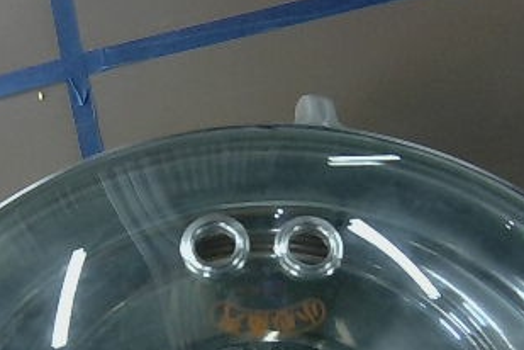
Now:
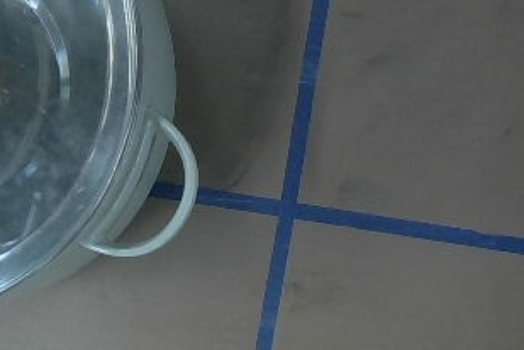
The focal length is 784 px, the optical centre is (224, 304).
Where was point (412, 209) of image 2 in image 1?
out of view
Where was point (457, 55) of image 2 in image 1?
out of view
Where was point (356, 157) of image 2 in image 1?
out of view
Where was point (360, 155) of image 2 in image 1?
out of view
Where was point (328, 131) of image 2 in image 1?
out of view
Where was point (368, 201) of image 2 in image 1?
out of view
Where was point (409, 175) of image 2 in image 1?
out of view
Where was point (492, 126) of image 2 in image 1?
out of view
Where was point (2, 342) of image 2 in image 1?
out of view
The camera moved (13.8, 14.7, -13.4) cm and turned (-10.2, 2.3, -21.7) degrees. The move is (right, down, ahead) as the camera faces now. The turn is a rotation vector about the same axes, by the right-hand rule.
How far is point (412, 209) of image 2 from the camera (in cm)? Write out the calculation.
Match in image 1: out of view, so can't triangulate
Depth by eye: about 48.3 cm
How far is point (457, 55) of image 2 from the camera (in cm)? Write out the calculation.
Match in image 1: out of view, so can't triangulate
Depth by eye: about 46.8 cm
